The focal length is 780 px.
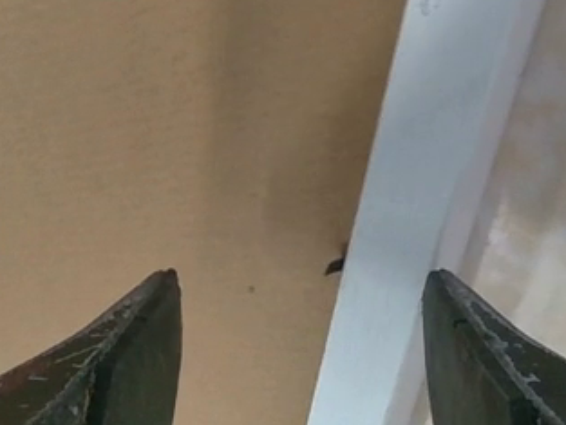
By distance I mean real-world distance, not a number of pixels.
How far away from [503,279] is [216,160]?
0.234ft

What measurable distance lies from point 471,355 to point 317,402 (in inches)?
3.73

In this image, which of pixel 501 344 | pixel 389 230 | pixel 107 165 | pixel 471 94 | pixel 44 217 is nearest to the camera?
pixel 501 344

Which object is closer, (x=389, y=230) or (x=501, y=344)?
(x=501, y=344)

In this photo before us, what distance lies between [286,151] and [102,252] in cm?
7.2

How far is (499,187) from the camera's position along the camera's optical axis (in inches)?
6.38

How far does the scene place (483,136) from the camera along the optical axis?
0.475 ft

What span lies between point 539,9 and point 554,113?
21 mm

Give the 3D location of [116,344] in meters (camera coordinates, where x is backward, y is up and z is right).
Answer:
(-0.103, -0.017, -0.021)

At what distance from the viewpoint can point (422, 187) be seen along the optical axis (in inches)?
5.92

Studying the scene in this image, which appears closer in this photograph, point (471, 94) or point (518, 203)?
point (471, 94)

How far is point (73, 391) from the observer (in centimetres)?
8.9

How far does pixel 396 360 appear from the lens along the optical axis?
0.564 ft

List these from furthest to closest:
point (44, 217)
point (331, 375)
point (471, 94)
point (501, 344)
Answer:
point (44, 217) > point (331, 375) > point (471, 94) > point (501, 344)

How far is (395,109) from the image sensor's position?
14.6 centimetres

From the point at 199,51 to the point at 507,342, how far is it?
102 mm

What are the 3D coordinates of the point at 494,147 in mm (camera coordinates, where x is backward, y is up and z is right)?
(-157, 13, 43)

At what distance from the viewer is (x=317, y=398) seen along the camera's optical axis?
19.0 cm

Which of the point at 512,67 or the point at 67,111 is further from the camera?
the point at 67,111

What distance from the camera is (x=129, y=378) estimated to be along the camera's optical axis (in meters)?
0.102

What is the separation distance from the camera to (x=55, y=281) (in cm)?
23.4

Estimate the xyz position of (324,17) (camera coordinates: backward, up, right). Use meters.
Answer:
(-0.156, 0.039, 0.009)

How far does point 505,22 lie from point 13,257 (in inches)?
6.61
